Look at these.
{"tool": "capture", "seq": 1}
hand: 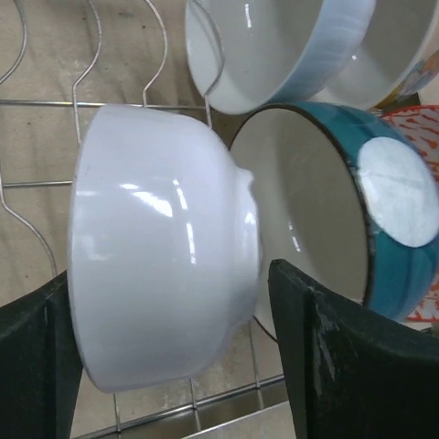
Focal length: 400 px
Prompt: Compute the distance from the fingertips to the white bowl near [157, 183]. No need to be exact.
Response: 5 cm, roughly.

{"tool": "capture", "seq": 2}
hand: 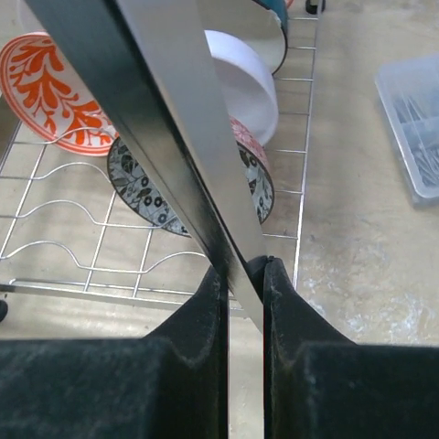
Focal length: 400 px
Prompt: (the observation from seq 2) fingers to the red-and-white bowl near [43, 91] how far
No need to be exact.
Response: About 29 cm.

